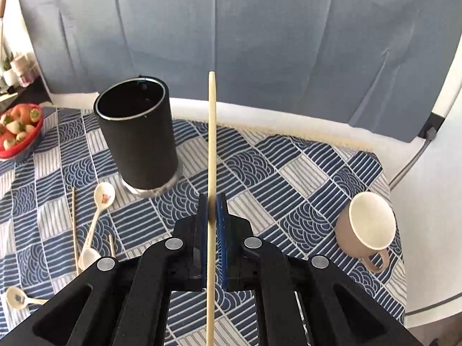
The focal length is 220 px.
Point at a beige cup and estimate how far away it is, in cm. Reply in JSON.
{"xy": [364, 228], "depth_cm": 27.1}
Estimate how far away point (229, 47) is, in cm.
40.4
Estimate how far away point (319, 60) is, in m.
0.374
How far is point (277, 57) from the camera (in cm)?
39.5
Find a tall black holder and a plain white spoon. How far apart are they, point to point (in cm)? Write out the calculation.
Tall black holder: at (135, 148), depth ≈ 28.0 cm
Plain white spoon: at (103, 196), depth ≈ 34.6 cm
Gap across the image ≈ 12.0 cm
Depth gap = 34.6 - 28.0 = 6.6 cm
Total distance = √(gap across the image² + depth gap²) = √(12.0² + 6.6²) = 13.7 cm
